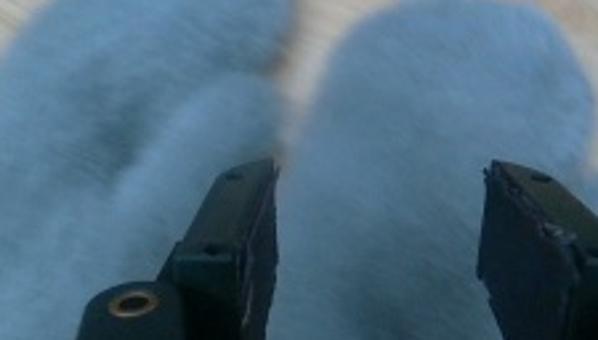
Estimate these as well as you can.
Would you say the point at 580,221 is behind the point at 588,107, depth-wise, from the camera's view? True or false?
False.
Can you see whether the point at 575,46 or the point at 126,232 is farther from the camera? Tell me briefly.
The point at 575,46 is the farther one.
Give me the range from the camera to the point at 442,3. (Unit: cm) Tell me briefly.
That's 17.9 cm.
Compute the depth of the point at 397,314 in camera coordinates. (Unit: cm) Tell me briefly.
Around 13.6 cm.
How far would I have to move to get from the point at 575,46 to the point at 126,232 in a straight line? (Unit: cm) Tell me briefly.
About 16.1 cm apart.
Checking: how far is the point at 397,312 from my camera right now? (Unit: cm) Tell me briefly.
The point at 397,312 sits about 13.6 cm away.
